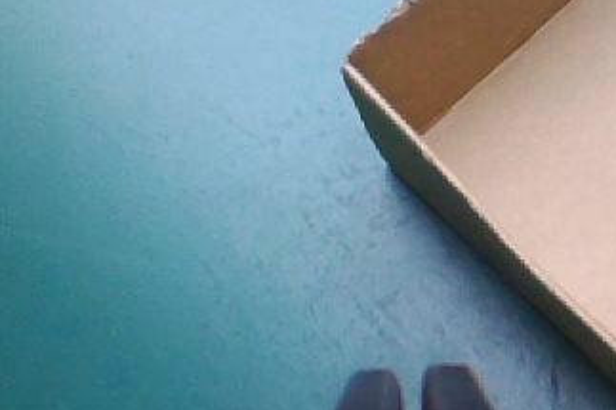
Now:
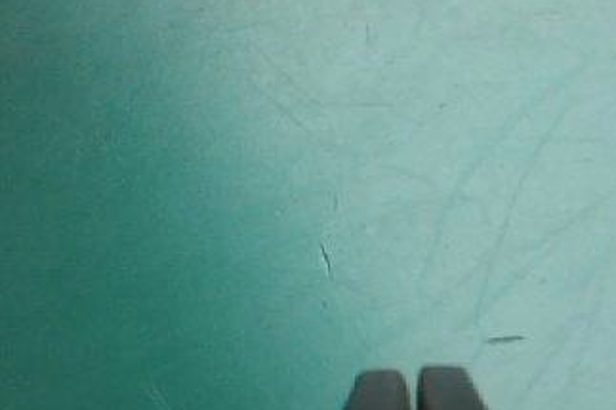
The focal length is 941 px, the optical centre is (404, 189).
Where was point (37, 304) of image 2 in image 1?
out of view
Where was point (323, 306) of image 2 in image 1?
out of view
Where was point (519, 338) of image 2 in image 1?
out of view
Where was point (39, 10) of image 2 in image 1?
out of view
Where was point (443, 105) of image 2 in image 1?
out of view
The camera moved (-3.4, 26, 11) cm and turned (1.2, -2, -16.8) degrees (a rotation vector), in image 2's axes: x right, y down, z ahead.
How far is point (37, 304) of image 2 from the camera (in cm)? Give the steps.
Same point in image 1: out of view, so can't triangulate
Estimated depth ≈ 25.0 cm
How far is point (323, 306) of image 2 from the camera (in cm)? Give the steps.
Same point in image 1: out of view, so can't triangulate
Estimated depth ≈ 24.4 cm
